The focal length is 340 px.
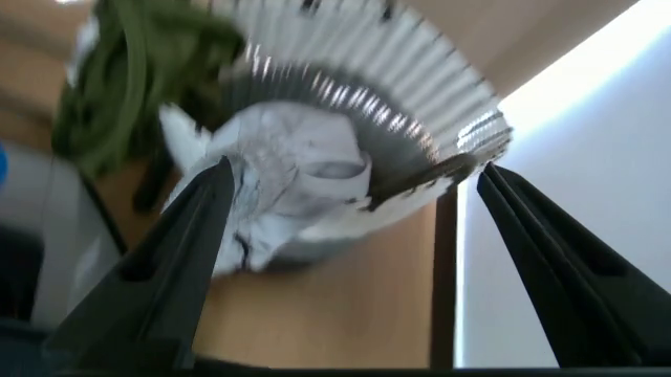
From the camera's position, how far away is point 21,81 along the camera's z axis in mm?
653

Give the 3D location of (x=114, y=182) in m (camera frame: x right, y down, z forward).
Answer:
(-0.422, -0.013, 0.651)

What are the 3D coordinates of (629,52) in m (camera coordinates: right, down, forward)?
(0.538, -0.250, 0.621)

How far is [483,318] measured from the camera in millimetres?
766

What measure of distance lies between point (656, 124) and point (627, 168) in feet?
0.261

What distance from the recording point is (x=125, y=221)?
64.2 centimetres

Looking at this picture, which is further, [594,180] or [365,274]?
[365,274]

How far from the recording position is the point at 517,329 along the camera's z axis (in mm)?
690

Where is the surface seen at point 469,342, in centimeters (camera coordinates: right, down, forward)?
(30.9, 35.3, 78.4)

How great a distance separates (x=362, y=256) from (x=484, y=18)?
62.5 cm

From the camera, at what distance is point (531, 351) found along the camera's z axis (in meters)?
0.655

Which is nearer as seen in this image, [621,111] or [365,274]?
[621,111]

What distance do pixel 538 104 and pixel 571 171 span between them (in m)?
0.192

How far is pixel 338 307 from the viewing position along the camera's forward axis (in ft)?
2.504

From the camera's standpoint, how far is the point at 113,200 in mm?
643

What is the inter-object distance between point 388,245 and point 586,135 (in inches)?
18.71

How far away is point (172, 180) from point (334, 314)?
44.4 centimetres

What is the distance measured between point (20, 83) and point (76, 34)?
0.150 m

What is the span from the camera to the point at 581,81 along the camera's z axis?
27.23 inches

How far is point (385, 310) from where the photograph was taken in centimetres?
80.4
